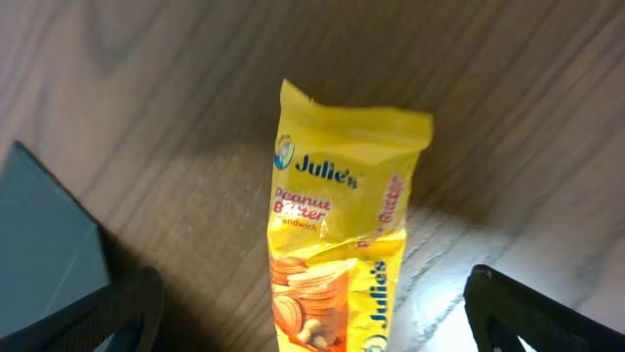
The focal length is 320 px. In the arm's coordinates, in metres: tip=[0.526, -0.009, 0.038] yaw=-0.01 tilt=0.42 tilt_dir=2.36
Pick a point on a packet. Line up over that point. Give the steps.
Packet: pixel (348, 150)
Going straight down, the gripper lands at: (329, 260)
Error right in the picture ~ 0.007 m
Error up in the picture ~ 0.041 m
Picture right, in the arm's axes = (cos(yaw), sin(yaw)) = (cos(-0.01), sin(-0.01)) = (1.000, -0.010)
Picture up, in the arm's axes = (-sin(yaw), cos(yaw)) = (0.010, 1.000)
Move = error right * picture right + error up * picture up = 0.007 * (1.000, -0.010) + 0.041 * (0.010, 1.000) = (0.007, 0.041) m
Target = tip + move = (0.526, -0.009) + (0.007, 0.041) = (0.533, 0.032) m
Distance to move = sqrt(0.007**2 + 0.041**2) = 0.042 m
Lined up already (within 0.02 m)? 0.042 >= 0.02, so no
